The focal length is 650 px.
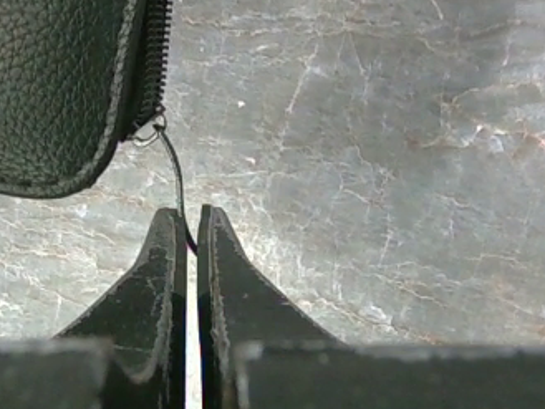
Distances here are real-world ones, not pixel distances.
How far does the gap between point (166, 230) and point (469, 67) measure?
0.182 metres

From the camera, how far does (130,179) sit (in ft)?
0.991

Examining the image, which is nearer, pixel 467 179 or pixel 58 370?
pixel 58 370

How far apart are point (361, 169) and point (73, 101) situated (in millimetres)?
167

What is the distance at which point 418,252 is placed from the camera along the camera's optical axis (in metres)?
0.266

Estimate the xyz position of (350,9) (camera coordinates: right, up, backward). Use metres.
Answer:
(0.034, 0.085, -0.280)

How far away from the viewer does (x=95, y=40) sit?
121 mm

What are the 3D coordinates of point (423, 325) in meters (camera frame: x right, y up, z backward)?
(0.057, -0.046, -0.263)

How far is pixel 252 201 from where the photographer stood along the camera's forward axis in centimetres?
28.5

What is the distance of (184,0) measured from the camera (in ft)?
0.991

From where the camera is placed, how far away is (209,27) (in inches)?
11.72

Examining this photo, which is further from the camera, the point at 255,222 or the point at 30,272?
the point at 30,272

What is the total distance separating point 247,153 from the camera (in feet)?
0.944

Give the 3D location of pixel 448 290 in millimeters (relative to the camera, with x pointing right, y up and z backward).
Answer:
(67, -32, -262)

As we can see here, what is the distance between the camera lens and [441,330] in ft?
0.857

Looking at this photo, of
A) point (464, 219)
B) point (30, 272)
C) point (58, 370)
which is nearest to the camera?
point (58, 370)

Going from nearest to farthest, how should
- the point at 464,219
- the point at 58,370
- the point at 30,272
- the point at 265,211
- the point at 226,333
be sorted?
the point at 58,370 → the point at 226,333 → the point at 464,219 → the point at 265,211 → the point at 30,272

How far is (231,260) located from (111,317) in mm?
29

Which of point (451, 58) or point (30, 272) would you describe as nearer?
point (451, 58)

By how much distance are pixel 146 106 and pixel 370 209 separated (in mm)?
152

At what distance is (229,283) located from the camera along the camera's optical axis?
10.1 centimetres

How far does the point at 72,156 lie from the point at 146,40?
0.028 m
